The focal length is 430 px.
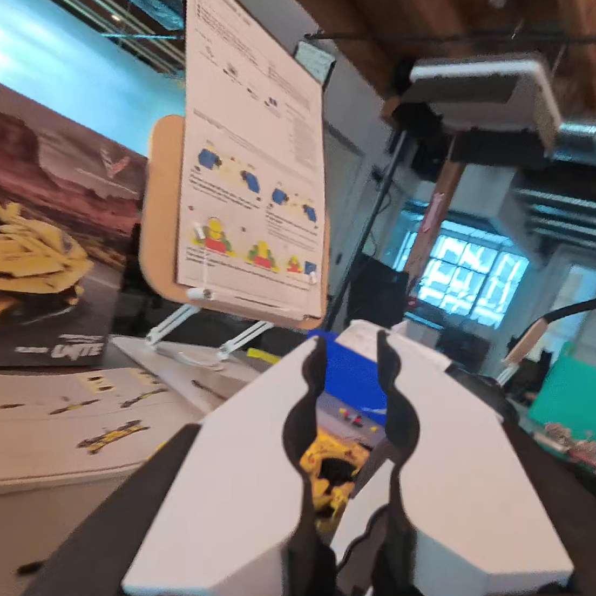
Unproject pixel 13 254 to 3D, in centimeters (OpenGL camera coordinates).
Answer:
(-26.7, 3.0, -48.6)

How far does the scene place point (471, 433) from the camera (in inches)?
3.28

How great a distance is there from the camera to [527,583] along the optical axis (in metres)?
0.053

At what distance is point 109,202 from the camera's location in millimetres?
553

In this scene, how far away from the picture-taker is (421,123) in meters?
1.054

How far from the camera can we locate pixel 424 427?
0.087m

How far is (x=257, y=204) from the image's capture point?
71.4 cm

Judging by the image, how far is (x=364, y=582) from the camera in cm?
27.7

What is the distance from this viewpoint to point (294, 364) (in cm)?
11.5

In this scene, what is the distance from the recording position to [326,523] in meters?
0.361
